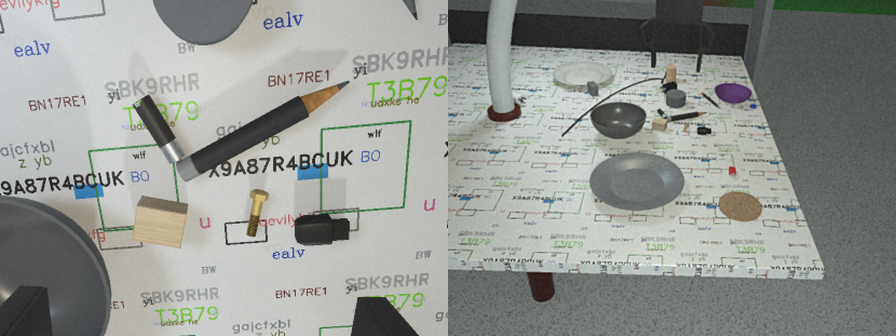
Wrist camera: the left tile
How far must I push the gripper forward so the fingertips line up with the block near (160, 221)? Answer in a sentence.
Depth-wise, along the approach, the block near (160, 221) lies in front of the fingers by 14.4 centimeters.
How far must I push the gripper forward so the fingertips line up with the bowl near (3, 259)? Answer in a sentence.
Depth-wise, along the approach, the bowl near (3, 259) lies in front of the fingers by 16.6 centimeters.
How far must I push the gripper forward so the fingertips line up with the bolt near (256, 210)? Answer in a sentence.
Depth-wise, along the approach, the bolt near (256, 210) lies in front of the fingers by 15.8 centimeters.
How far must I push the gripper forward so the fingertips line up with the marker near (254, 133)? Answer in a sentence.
Depth-wise, along the approach, the marker near (254, 133) lies in front of the fingers by 15.1 centimeters.
